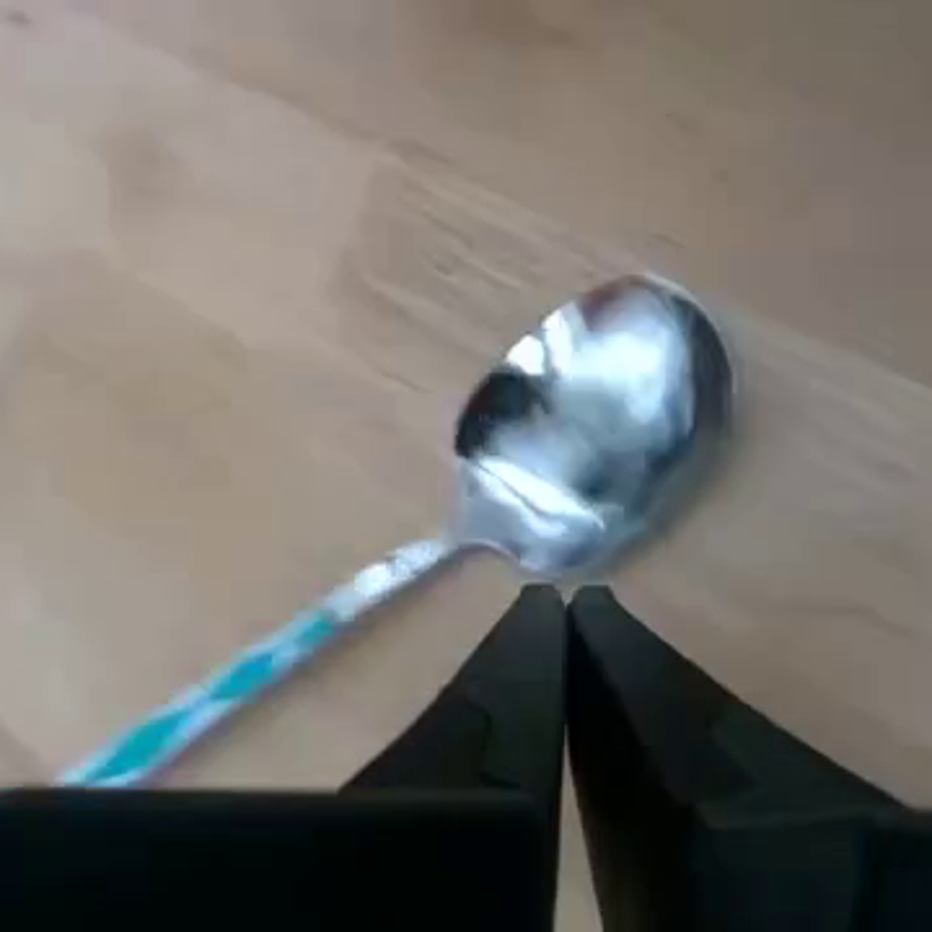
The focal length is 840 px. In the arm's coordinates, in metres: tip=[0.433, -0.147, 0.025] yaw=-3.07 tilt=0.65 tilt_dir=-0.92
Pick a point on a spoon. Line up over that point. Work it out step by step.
Spoon: at (542, 467)
Going straight down, the gripper lands at: (621, 613)
Offset right in the picture ≈ -0.009 m
Offset up in the picture ≈ 0.024 m
Picture right, in the arm's axes = (cos(yaw), sin(yaw)) = (cos(-3.07), sin(-3.07)) = (-0.997, -0.072)
Picture up, in the arm's axes = (-sin(yaw), cos(yaw)) = (0.072, -0.997)
Move = offset right * picture right + offset up * picture up = -0.009 * (-0.997, -0.072) + 0.024 * (0.072, -0.997) = (0.011, -0.023) m
New position = tip + move = (0.433, -0.147) + (0.011, -0.023) = (0.444, -0.170) m
Distance to move = sqrt(0.011^2 + (-0.023)^2) = 0.025 m
Lined up to begin with (within 0.02 m)? 0.025 >= 0.02, so no
